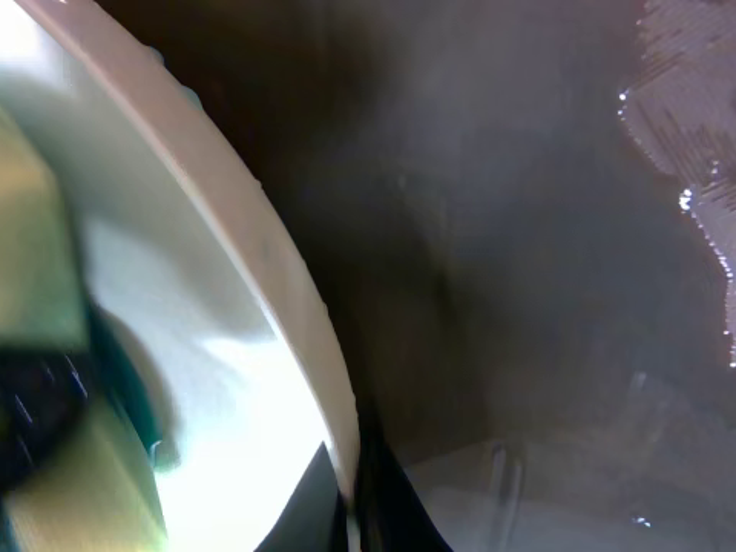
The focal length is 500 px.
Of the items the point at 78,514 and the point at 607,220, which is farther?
the point at 78,514

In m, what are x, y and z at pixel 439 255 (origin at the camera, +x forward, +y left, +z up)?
(0.074, -0.011, 0.003)

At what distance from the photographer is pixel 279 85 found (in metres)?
0.072

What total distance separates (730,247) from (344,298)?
5.4 centimetres

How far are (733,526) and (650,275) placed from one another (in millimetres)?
44

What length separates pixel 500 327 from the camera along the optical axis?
76mm

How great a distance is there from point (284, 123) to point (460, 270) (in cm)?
3.4

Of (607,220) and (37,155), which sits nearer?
(607,220)

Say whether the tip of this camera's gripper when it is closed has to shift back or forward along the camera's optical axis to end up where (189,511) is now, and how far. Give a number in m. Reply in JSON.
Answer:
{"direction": "forward", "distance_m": 0.034}

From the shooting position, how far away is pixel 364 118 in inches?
2.73

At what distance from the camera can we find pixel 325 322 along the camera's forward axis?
0.266ft

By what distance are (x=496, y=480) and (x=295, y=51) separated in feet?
0.257

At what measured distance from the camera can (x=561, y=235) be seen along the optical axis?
0.066m

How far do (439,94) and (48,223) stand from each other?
0.081 metres

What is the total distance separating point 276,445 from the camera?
0.341 ft

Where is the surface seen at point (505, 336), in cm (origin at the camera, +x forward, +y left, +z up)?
(7.6, -2.1, -0.9)

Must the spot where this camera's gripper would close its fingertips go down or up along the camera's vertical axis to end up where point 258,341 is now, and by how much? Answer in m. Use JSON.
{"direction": "up", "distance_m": 0.022}

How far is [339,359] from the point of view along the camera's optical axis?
0.268 ft

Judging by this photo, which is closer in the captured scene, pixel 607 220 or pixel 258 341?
pixel 607 220

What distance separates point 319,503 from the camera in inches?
2.58

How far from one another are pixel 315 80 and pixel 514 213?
0.033m

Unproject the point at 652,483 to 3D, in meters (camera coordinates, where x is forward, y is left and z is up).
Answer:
(0.078, -0.044, -0.032)

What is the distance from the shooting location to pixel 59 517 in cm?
9.7

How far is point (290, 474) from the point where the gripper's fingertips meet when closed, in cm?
1.9

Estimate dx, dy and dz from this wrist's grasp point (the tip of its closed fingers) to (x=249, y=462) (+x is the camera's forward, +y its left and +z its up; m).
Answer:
(0.017, 0.024, -0.008)
